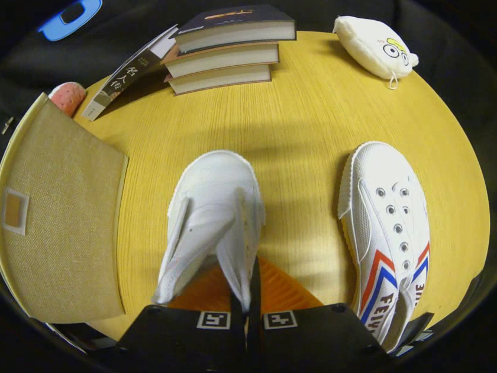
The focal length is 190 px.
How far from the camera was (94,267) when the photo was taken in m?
0.157

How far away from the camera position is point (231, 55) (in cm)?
21.6

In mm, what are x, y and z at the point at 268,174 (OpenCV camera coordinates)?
(22, -16, 210)

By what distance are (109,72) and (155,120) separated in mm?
582

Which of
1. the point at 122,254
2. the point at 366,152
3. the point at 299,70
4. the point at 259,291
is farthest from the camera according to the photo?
the point at 299,70

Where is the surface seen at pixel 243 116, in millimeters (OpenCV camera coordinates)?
(-7, -109, 247)

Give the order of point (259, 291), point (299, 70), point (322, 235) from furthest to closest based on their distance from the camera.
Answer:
point (299, 70) > point (322, 235) > point (259, 291)

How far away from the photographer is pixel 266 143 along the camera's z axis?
0.224 meters

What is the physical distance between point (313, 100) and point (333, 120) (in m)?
0.051

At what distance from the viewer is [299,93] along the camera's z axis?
0.247 meters

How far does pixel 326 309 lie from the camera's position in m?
0.064

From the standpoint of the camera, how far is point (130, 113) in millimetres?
311

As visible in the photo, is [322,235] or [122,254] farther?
[122,254]

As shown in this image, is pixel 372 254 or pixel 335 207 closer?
pixel 372 254

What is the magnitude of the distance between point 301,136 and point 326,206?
9.9cm

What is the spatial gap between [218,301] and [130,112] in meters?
0.402

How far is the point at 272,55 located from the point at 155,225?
0.307 meters

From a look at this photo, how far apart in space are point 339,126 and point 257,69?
0.158 m

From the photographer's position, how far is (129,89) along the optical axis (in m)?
0.356

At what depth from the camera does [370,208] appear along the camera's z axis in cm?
13.3

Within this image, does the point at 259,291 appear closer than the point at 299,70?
Yes

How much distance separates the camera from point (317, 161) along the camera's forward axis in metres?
0.205

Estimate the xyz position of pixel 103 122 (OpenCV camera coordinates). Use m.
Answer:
(-0.330, -0.168, 0.329)
